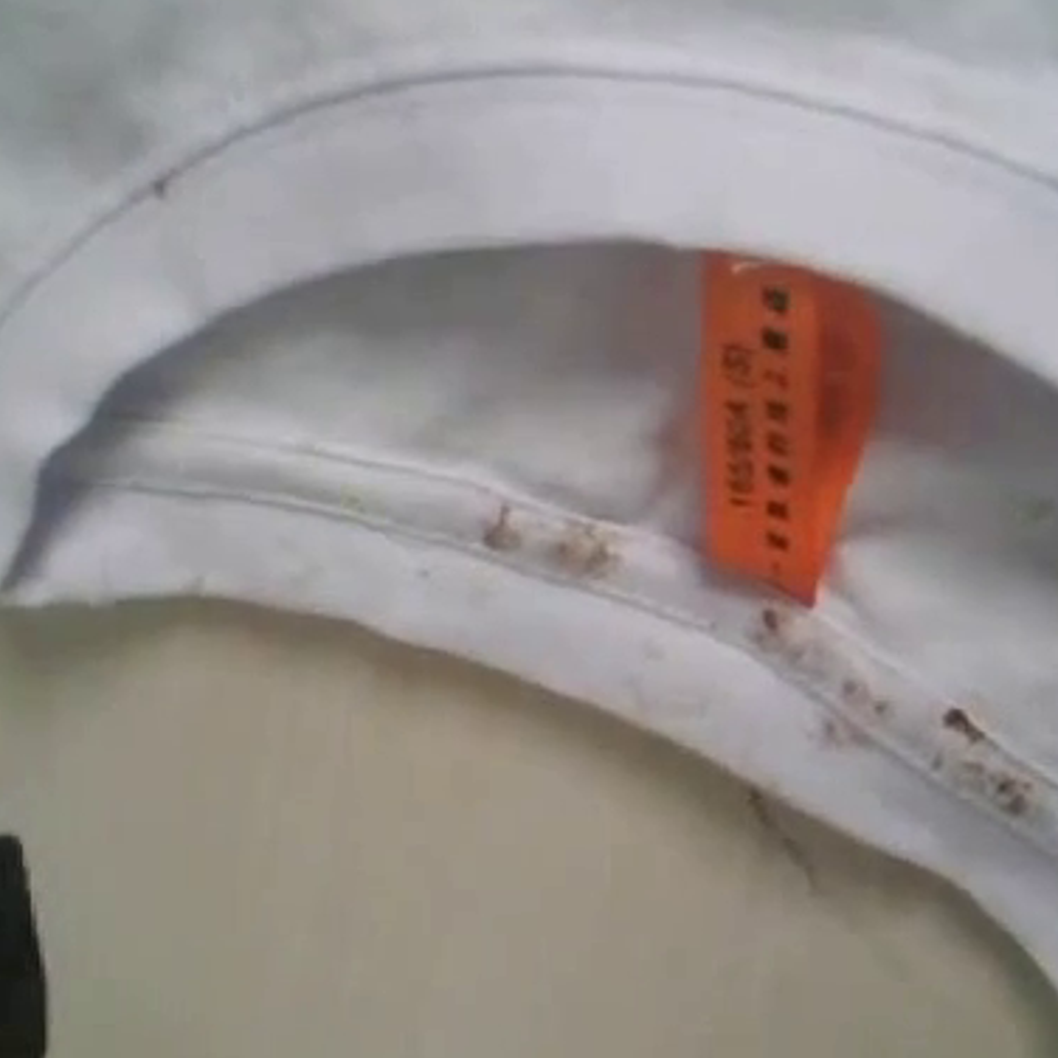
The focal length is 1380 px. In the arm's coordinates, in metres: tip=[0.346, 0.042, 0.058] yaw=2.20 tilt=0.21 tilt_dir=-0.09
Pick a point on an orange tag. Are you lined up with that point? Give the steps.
Orange tag: pixel (789, 423)
Going straight down, the gripper lands at: (652, 511)
Error right in the image ≈ 0.016 m
Error up in the image ≈ 0.019 m
Image right, in the arm's axes = (cos(yaw), sin(yaw)) = (cos(2.20), sin(2.20)) = (-0.589, 0.808)
Image up, in the arm's axes = (-sin(yaw), cos(yaw)) = (-0.808, -0.589)
Move = error right × image right + error up × image up = 0.016 × (-0.589, 0.808) + 0.019 × (-0.808, -0.589) = (-0.025, 0.002) m
Goal = tip + move = (0.346, 0.042) + (-0.025, 0.002) = (0.321, 0.044) m
Length of the move = √((-0.025)² + 0.002²) = 0.025 m
Lined up (within 0.02 m)? 0.025 ≥ 0.02, so no
